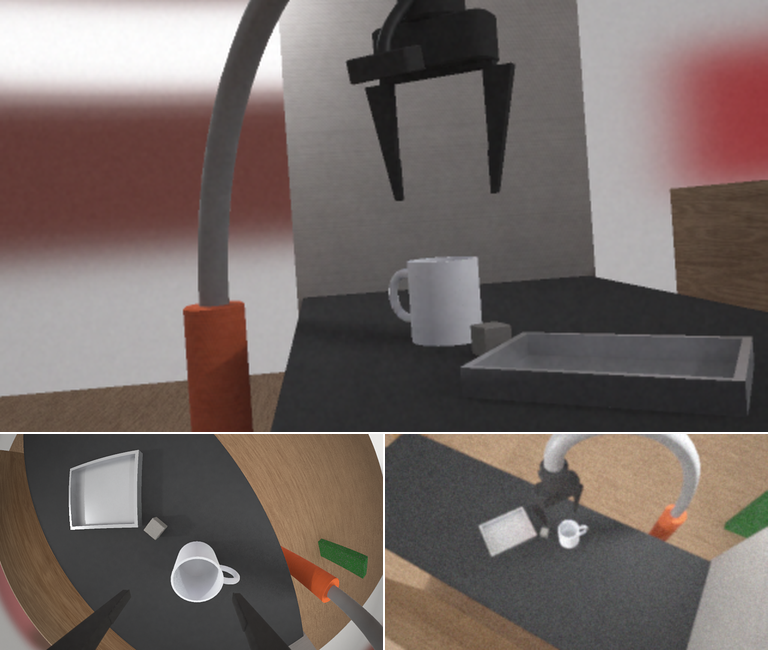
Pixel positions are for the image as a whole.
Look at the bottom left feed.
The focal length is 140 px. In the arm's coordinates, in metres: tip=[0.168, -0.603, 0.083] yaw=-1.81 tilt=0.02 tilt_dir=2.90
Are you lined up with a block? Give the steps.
Block: at (155, 528)
Spot straight below the gripper: (187, 550)
Error right in the picture ≈ -0.053 m
Error up in the picture ≈ 0.047 m
Picture right, in the arm's axes = (cos(yaw), sin(yaw)) = (cos(-1.81), sin(-1.81)) = (-0.237, -0.972)
Picture up, in the arm's axes = (-sin(yaw), cos(yaw)) = (0.972, -0.237)
Move = error right × picture right + error up × picture up = -0.053 × (-0.237, -0.972) + 0.047 × (0.972, -0.237) = (0.058, 0.040) m
New position = tip + move = (0.168, -0.603) + (0.058, 0.040) = (0.226, -0.563) m
Distance to move = √(0.058² + 0.040²) = 0.070 m
Lined up (within 0.02 m)? 0.070 ≥ 0.02, so no
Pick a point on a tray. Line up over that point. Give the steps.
Tray: at (106, 492)
Spot straight below the gripper: (187, 550)
Error right in the picture ≈ -0.165 m
Error up in the picture ≈ 0.121 m
Picture right, in the arm's axes = (cos(yaw), sin(yaw)) = (cos(-1.81), sin(-1.81)) = (-0.237, -0.972)
Picture up, in the arm's axes = (-sin(yaw), cos(yaw)) = (0.972, -0.237)
Move = error right × picture right + error up × picture up = -0.165 × (-0.237, -0.972) + 0.121 × (0.972, -0.237) = (0.157, 0.132) m
New position = tip + move = (0.168, -0.603) + (0.157, 0.132) = (0.325, -0.471) m
Distance to move = √(0.157² + 0.132²) = 0.205 m
Lined up before the move (within 0.02 m)? 0.205 ≥ 0.02, so no
